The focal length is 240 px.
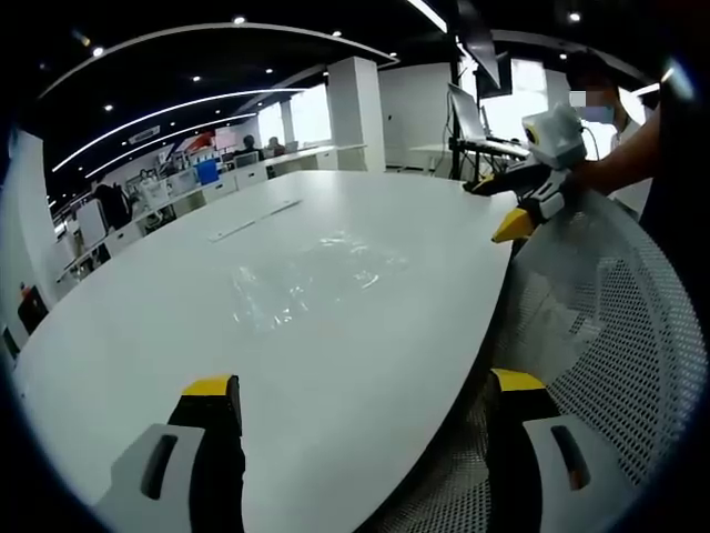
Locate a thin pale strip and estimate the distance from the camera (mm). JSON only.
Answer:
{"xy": [254, 220], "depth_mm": 603}

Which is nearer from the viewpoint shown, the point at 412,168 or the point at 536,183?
the point at 536,183

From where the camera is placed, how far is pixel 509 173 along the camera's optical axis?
0.910 ft

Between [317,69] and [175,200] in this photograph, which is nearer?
[175,200]

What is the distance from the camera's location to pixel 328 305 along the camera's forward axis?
0.930 ft

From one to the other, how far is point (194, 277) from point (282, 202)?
0.420 meters

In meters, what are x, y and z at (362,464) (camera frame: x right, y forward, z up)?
(0.000, 0.126, -0.143)

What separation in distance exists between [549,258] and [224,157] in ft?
19.948

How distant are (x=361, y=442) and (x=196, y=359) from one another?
8.22 inches

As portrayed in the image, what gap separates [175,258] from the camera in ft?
1.520

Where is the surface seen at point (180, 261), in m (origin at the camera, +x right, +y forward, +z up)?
(-0.441, 0.444, 0.016)

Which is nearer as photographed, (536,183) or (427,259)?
(536,183)

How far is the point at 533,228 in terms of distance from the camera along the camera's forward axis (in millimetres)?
189

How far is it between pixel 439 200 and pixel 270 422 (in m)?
0.623

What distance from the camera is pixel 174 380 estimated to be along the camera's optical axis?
18.2 centimetres

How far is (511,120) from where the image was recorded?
301.7cm

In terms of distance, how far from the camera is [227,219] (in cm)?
65.8

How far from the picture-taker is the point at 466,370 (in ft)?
0.612
